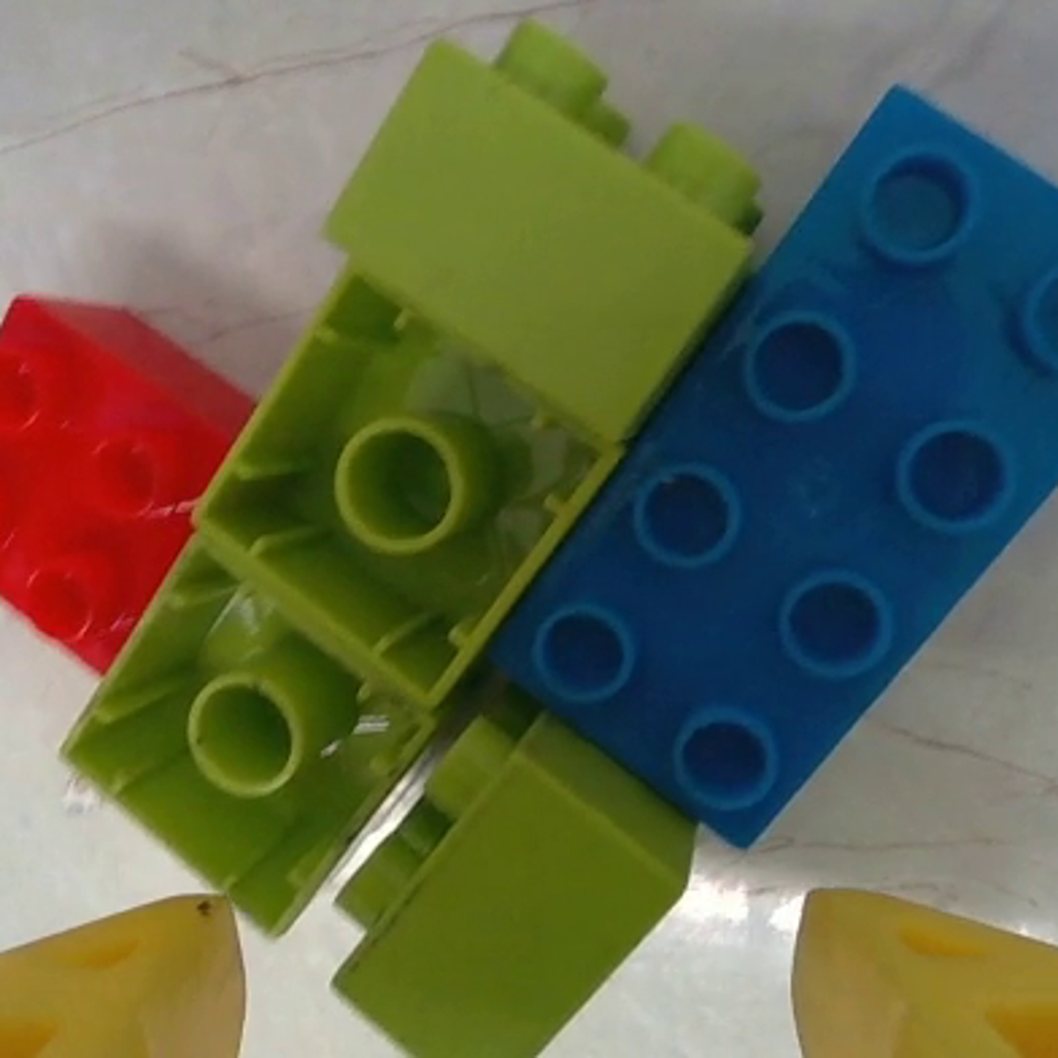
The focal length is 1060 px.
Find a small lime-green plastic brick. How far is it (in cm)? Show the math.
Position in the image: (516, 902)
Edges: (385, 1029), (615, 765)
Span in pixels = sqrt((615 - 385)^2 + (1029 - 765)^2) = 350 px
Actual span: about 3.4 cm
Distance from the camera = focal length * actual span / span in pixels = 1060 * 3.4 / 350 = 10.3 cm
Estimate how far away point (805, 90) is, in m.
0.108
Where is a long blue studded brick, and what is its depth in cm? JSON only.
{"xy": [875, 452], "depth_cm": 9.2}
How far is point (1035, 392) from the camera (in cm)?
8.8
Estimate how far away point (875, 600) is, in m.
0.092
